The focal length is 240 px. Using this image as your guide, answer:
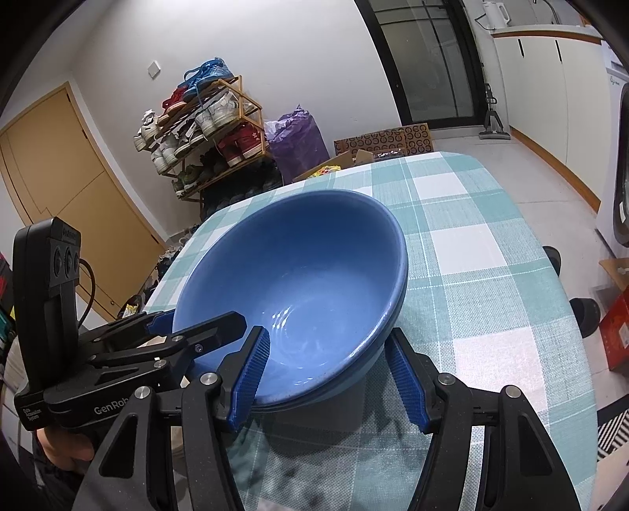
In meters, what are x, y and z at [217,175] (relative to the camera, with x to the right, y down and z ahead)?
(-0.565, -0.504, 1.091)

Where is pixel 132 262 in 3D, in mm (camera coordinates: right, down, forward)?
(-1660, -80, 1579)

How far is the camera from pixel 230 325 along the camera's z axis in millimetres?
145

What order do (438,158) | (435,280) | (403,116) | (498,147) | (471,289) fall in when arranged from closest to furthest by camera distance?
(471,289) < (435,280) < (438,158) < (498,147) < (403,116)

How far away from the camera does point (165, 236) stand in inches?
75.31

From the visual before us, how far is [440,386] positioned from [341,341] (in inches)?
4.33

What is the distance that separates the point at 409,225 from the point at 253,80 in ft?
3.921

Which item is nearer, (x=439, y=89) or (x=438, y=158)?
(x=438, y=158)

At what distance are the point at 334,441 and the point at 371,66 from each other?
4.198ft

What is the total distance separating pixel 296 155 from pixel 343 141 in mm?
323

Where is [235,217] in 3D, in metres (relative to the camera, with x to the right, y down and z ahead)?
(-0.214, -0.129, 0.531)

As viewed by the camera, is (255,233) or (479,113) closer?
(255,233)

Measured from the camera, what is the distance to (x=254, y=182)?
1.202 m

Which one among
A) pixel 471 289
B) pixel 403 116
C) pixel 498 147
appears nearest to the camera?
pixel 471 289

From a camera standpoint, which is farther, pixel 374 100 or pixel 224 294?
pixel 374 100

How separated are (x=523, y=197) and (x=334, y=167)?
917 millimetres

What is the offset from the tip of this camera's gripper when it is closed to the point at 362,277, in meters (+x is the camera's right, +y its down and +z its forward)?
(0.027, -0.032, 0.059)

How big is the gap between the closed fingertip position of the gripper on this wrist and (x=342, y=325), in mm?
55

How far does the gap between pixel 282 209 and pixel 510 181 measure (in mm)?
1317

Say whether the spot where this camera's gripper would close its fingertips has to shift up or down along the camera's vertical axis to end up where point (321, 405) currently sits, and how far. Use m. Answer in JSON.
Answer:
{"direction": "down", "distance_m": 0.075}

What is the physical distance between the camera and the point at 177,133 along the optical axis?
0.982 m

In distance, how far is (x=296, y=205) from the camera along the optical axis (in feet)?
0.665

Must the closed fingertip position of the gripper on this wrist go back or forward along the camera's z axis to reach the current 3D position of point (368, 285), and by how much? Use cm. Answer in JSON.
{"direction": "forward", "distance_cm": 5.3}

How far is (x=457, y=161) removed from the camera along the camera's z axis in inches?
14.47

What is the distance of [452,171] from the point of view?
34.9 centimetres

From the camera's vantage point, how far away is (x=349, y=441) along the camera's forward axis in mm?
151

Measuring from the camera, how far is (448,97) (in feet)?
4.175
